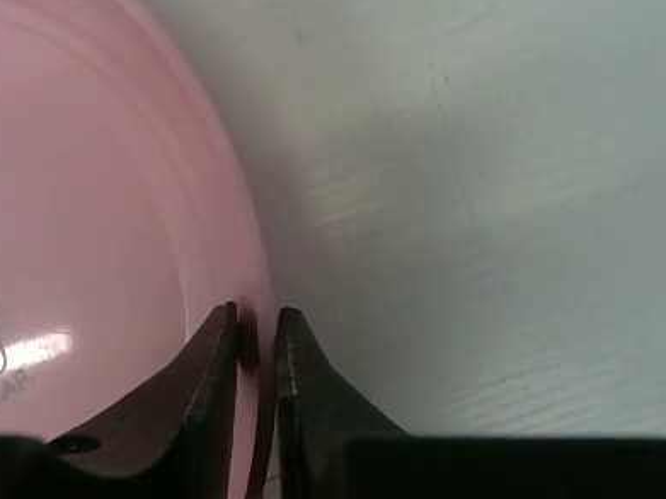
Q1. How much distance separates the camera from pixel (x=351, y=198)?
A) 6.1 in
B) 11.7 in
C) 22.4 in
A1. A

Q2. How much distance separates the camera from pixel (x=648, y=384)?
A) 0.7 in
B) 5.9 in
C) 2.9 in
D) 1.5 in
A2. B

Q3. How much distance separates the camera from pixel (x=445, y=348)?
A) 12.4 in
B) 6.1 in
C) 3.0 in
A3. B

